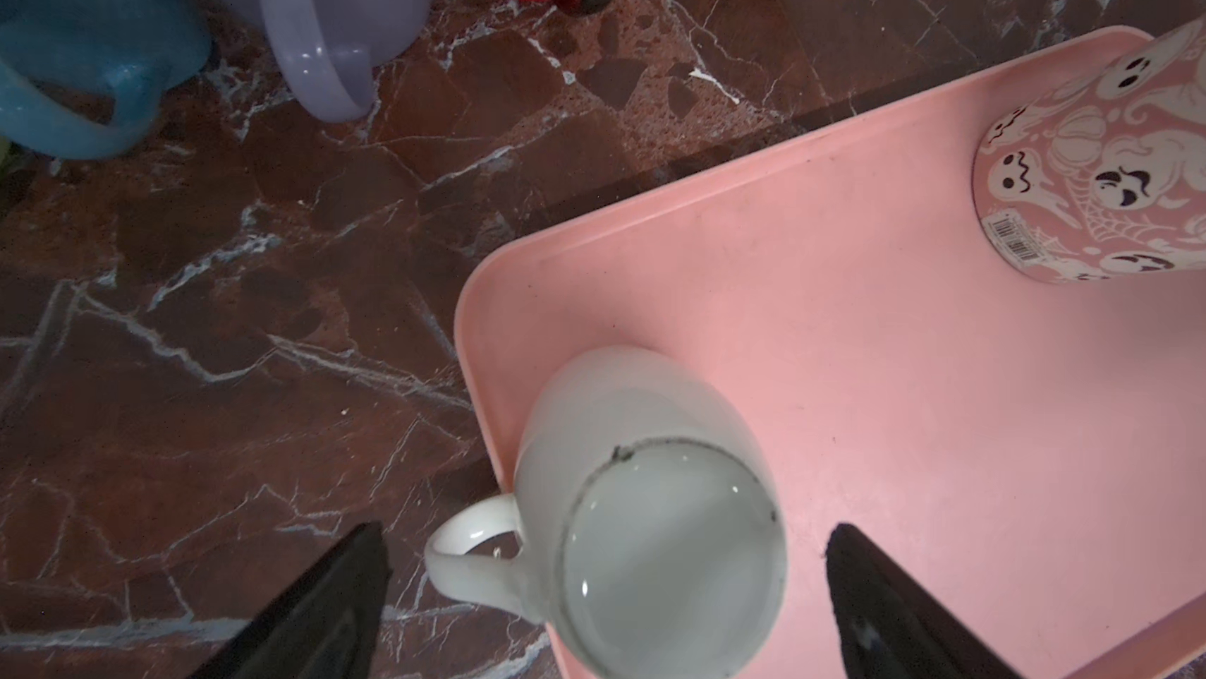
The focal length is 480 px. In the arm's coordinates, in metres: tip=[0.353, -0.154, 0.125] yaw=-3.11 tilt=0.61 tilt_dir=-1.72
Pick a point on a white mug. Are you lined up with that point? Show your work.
White mug: at (660, 521)
Going straight down, the gripper lands at: (609, 539)
Gap right in the image ≈ 0.011 m
Gap up in the image ≈ 0.003 m
Image right, in the arm's axes = (cos(yaw), sin(yaw)) = (cos(-3.11), sin(-3.11)) = (-1.000, -0.032)
Image up, in the arm's axes = (-sin(yaw), cos(yaw)) = (0.032, -1.000)
Move = gap right × image right + gap up × image up = 0.011 × (-1.000, -0.032) + 0.003 × (0.032, -1.000) = (-0.011, -0.003) m
Goal = tip + move = (0.353, -0.154) + (-0.011, -0.003) = (0.342, -0.157) m
Distance to move = √((-0.011)² + (-0.003)²) = 0.011 m
Lined up (within 0.02 m)? 0.011 < 0.02, so yes
